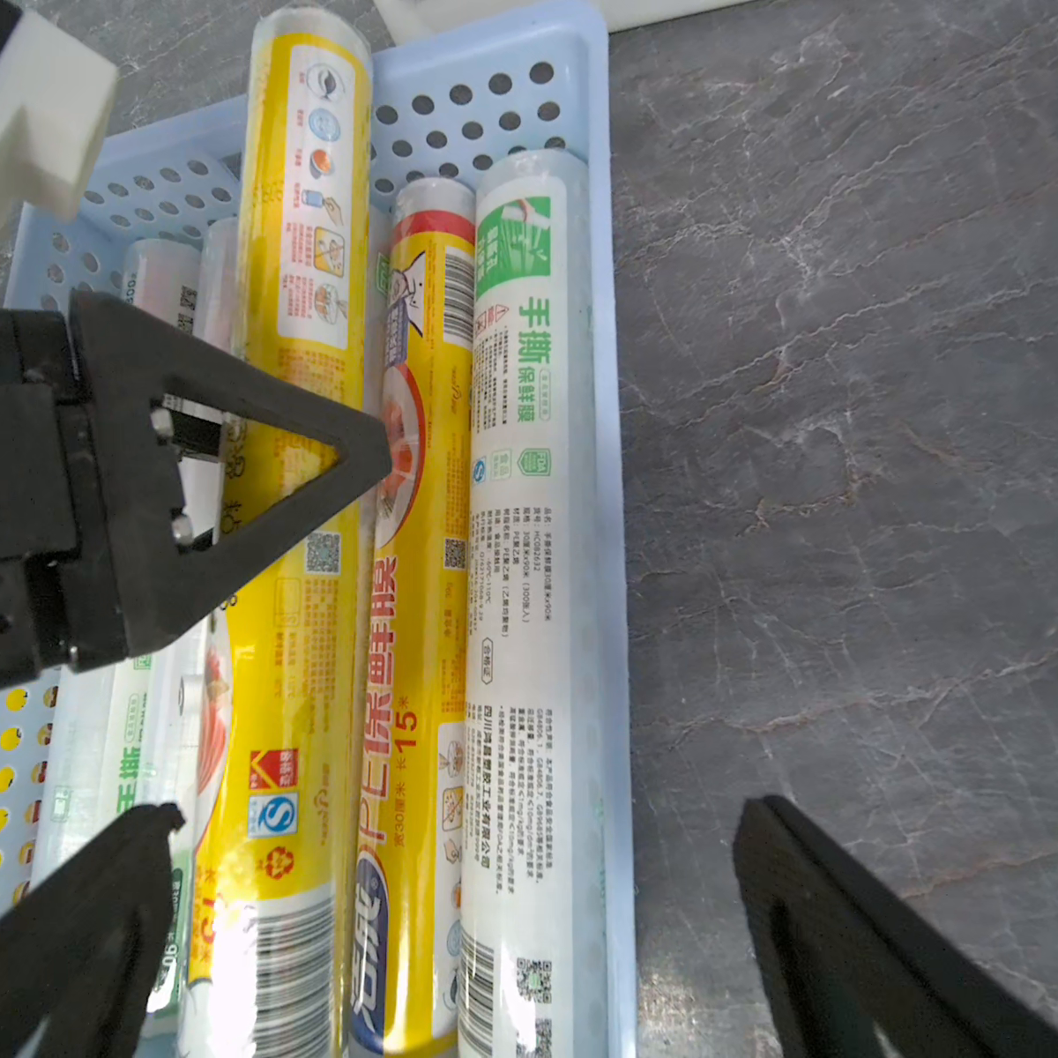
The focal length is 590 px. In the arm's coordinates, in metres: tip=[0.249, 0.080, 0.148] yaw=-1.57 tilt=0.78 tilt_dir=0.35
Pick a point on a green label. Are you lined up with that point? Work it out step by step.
Green label: pixel (512, 240)
Where the gripper would land if lowered vertically: (550, 772)
Gap right in the image ≈ -0.007 m
Gap up in the image ≈ 0.173 m
Image right, in the arm's axes = (cos(yaw), sin(yaw)) = (cos(-1.57), sin(-1.57)) = (0.001, -1.000)
Image up, in the arm's axes = (-sin(yaw), cos(yaw)) = (1.000, 0.001)
Move = gap right × image right + gap up × image up = -0.007 × (0.001, -1.000) + 0.173 × (1.000, 0.001) = (0.173, 0.007) m
Goal = tip + move = (0.249, 0.080) + (0.173, 0.007) = (0.422, 0.087) m
Length of the move = √(0.173² + 0.007²) = 0.173 m
Lined up (within 0.02 m)? 0.173 ≥ 0.02, so no
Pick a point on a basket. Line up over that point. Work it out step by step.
Basket: pixel (495, 90)
Where the gripper would land if lowered vertically: (550, 772)
Gap right in the image ≈ -0.009 m
Gap up in the image ≈ 0.220 m
Image right, in the arm's axes = (cos(yaw), sin(yaw)) = (cos(-1.57), sin(-1.57)) = (0.001, -1.000)
Image up, in the arm's axes = (-sin(yaw), cos(yaw)) = (1.000, 0.001)
Move = gap right × image right + gap up × image up = -0.009 × (0.001, -1.000) + 0.220 × (1.000, 0.001) = (0.220, 0.009) m
Goal = tip + move = (0.249, 0.080) + (0.220, 0.009) = (0.469, 0.089) m
Length of the move = √(0.220² + 0.009²) = 0.220 m
Lined up before the move (within 0.02 m)? 0.220 ≥ 0.02, so no
